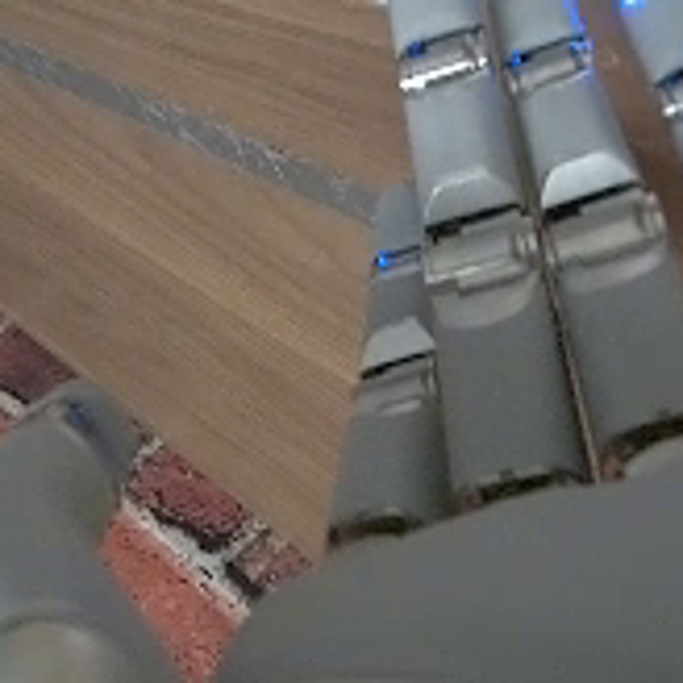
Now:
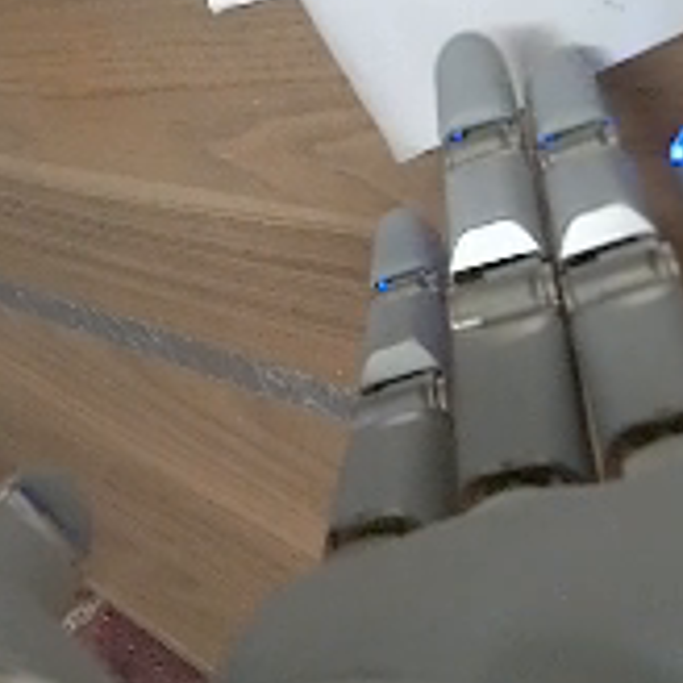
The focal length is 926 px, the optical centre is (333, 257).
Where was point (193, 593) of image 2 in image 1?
[89, 318]
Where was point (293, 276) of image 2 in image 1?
[173, 11]
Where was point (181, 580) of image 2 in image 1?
[78, 305]
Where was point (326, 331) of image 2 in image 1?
[203, 68]
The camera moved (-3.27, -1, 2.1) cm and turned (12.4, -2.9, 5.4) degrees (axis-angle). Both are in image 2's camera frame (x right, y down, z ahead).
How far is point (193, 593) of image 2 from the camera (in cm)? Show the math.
Match in image 1: (89, 318)
Lens distortion: small, but non-square pixels can throw off triangulation
Depth: about 56.4 cm
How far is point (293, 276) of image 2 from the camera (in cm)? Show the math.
Match in image 1: (173, 11)
Lens distortion: small, but non-square pixels can throw off triangulation
Depth: about 35.4 cm
